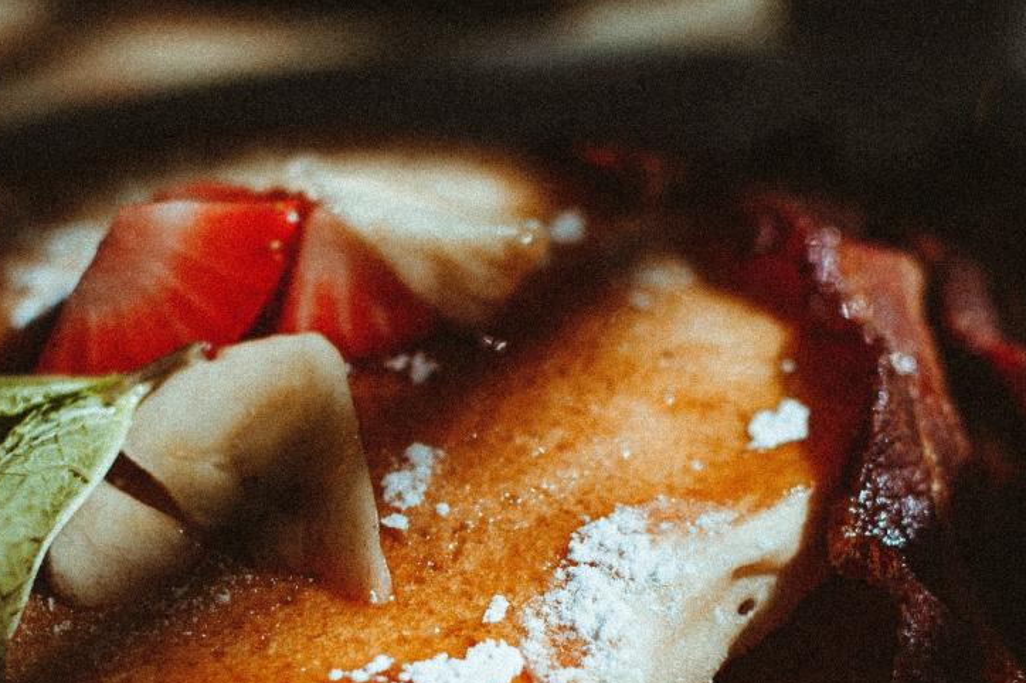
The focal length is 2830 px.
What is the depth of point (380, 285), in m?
0.294
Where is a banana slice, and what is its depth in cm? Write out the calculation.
Position in the image: (237, 478)
Edges: (44, 561), (359, 425)
Span in pixels = √((359 − 44)² + (561 − 425)²) = 343 px
True span ≈ 3.2 cm
Distance from the camera = focal length × true span / span in pixels = 2830 × 3.2 / 343 = 26.4 cm
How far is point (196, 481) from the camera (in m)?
0.269
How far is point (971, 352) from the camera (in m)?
0.300
